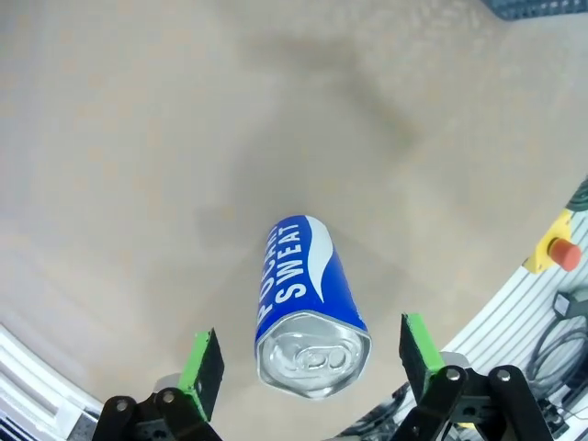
- pixel [50, 201] depth: 23.6 centimeters
- line length pixel [165, 424] to pixel [56, 381]: 35.4 centimeters
- deeper object, pixel [165, 424] vs pixel [355, 236]: pixel [355, 236]
- lens-to-pixel [235, 162] distance: 23.5 centimeters
- 3D dist pixel [355, 236] to pixel [15, 310]: 37.3 centimeters
- pixel [56, 381] depth: 29.9 centimeters
